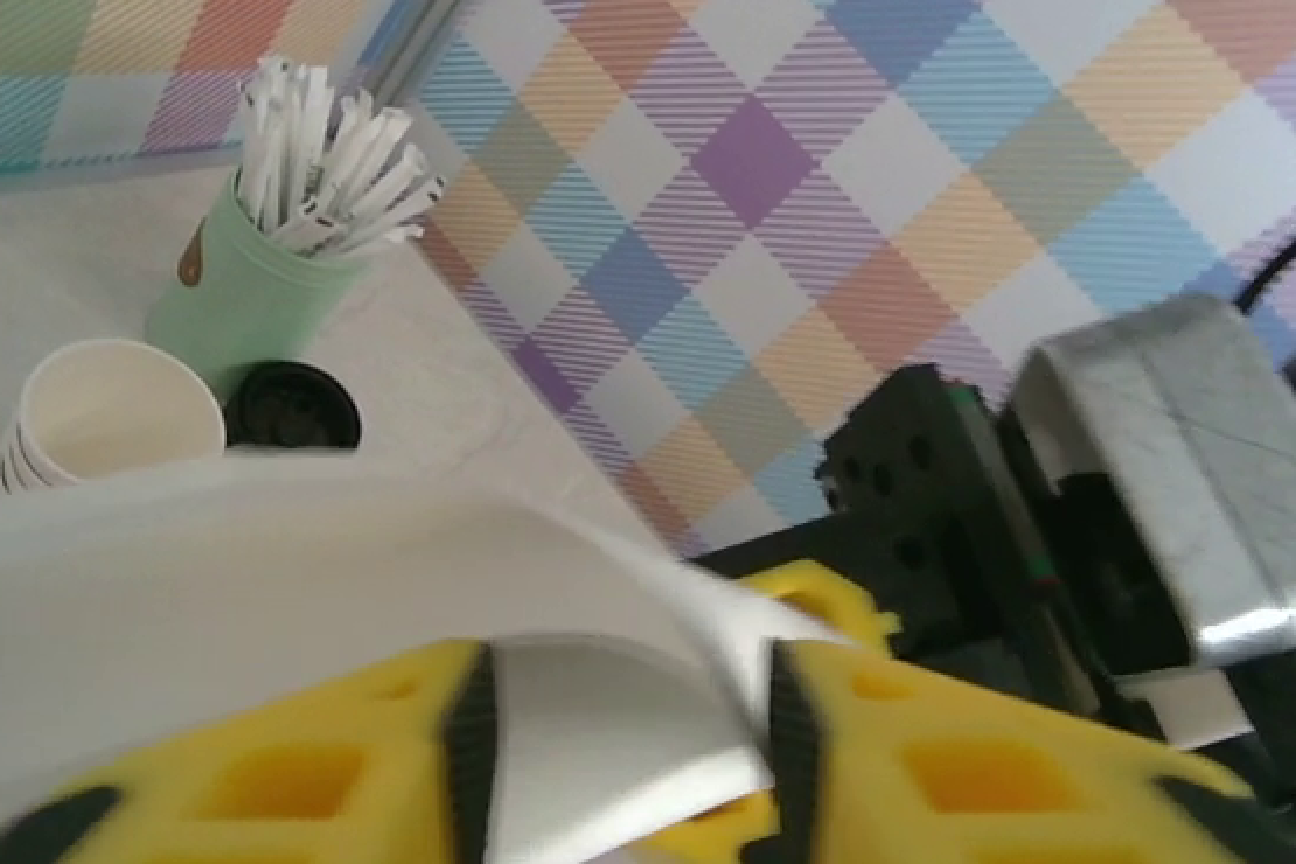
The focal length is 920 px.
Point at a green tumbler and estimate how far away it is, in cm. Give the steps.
Position in the image: (246, 300)
Edges: (182, 257), (310, 338)
Apparent size = sqrt((310 - 182)^2 + (338 - 257)^2) = 151 px
Physical size: about 10.0 cm
Depth = focal length * physical size / apparent size = 920 * 10.0 / 151 = 60.9 cm
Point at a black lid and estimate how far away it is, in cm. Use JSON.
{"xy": [288, 405], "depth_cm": 65.5}
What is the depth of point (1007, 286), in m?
0.757
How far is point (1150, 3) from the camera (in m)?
0.661
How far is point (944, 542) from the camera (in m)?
0.162
